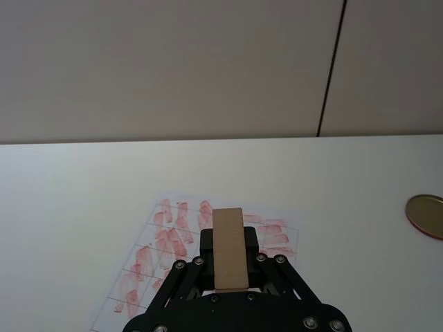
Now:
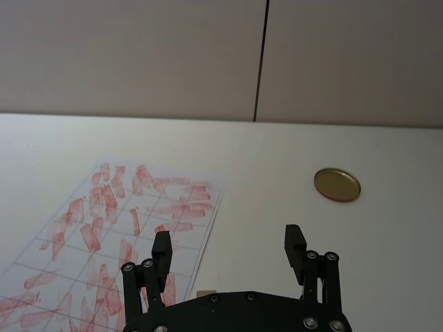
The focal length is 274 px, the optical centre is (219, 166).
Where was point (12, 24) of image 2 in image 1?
[56, 55]
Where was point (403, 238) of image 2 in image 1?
out of view
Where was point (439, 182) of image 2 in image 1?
out of view
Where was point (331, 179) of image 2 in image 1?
[426, 207]
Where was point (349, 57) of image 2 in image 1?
[442, 56]
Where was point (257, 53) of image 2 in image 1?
[327, 62]
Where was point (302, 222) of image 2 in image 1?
[401, 268]
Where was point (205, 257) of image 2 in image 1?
hidden
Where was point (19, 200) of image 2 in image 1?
[83, 249]
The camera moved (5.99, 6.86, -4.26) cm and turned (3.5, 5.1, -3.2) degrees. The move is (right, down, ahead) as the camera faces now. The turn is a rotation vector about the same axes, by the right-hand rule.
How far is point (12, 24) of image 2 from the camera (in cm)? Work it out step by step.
In image 1: (56, 55)
Lens distortion: small
Without the rotation = (56, 55) rotated by (-3.5, -5.1, 3.2) degrees = (32, 58)
Disparity in y = 58 − 24 = 34 px
Pixels from centre = 58 − 166 = -108 px
Depth = (focal length × move down − pixels from centre × move ahead) ÷ disparity = (274 × 6.86 − (-108) × (-4.26)) ÷ 34 = (1879.64 − 460.08) ÷ 34 = 1419.56 ÷ 34 = 41.8 cm
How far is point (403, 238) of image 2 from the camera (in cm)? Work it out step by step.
In image 1: out of view, so can't triangulate
Estimated depth ≈ 33.5 cm
